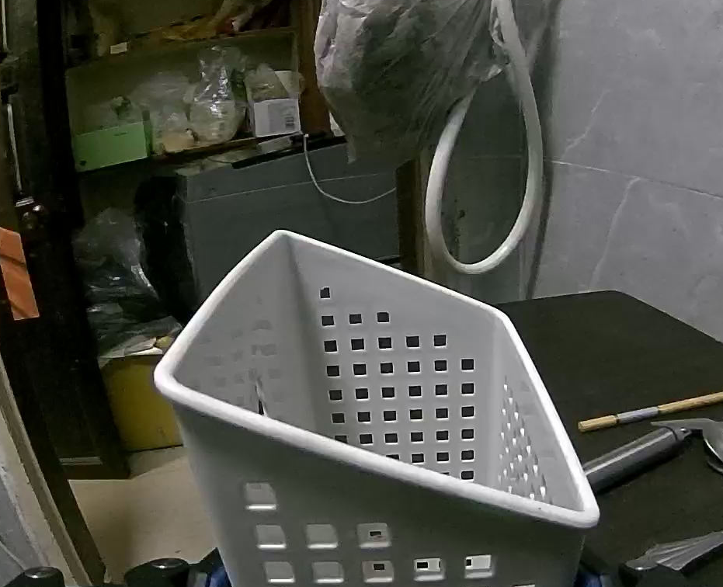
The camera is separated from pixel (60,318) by one hundred fifty-two centimetres.
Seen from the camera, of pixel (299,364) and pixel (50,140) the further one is pixel (50,140).
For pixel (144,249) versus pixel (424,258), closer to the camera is pixel (424,258).
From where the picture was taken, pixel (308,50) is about one hundred eighty-eight centimetres away.
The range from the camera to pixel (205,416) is nine centimetres.
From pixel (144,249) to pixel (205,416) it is one hundred eighty-two centimetres.
